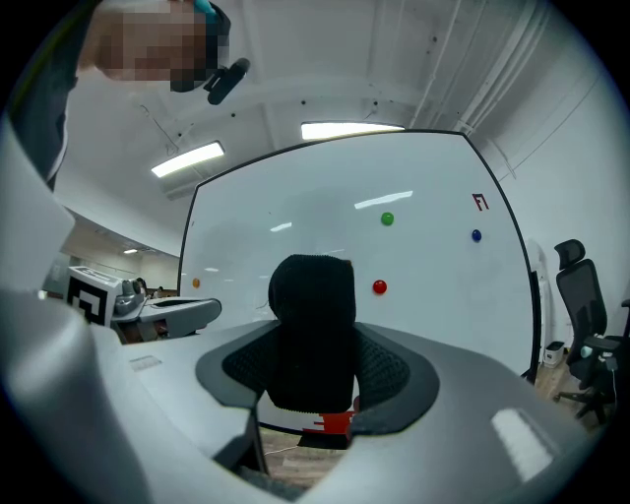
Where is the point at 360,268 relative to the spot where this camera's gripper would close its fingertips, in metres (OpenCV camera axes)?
(0.106, -0.010, 0.219)

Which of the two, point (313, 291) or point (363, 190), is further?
point (363, 190)

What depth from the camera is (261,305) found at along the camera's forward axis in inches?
13.80

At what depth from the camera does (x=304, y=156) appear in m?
0.455

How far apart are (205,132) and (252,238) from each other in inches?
115.17

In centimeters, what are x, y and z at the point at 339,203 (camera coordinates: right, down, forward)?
(5.9, -12.2, 38.0)

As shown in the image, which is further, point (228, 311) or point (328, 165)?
point (328, 165)

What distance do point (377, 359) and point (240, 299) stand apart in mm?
394

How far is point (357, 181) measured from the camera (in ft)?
1.267

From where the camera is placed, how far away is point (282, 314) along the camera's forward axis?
9.3cm

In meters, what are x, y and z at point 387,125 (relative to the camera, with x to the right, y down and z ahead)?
(0.813, -1.429, 1.323)

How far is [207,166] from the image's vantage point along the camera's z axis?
2400 millimetres

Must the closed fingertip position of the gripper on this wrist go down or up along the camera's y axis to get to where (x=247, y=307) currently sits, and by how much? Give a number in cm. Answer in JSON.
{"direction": "down", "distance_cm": 10.1}

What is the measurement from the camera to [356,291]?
31.4cm

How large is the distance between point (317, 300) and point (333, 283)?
0.050ft

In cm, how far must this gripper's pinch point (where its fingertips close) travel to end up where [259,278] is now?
30.2

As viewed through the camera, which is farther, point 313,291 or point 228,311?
point 228,311

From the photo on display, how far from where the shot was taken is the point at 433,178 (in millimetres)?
341

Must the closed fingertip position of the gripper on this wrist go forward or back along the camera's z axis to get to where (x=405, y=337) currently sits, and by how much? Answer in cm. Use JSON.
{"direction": "back", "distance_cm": 4.1}

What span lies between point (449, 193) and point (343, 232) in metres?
0.332

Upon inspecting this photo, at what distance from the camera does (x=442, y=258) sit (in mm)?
288

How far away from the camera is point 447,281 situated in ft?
0.895

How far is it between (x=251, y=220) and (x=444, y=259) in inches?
20.88

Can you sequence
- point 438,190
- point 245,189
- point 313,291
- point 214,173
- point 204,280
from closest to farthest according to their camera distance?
point 313,291
point 438,190
point 204,280
point 245,189
point 214,173

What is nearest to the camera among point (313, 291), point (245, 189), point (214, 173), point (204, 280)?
point (313, 291)

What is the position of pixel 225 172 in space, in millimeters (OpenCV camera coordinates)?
(-389, -328, 537)

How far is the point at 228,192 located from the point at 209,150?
1659mm
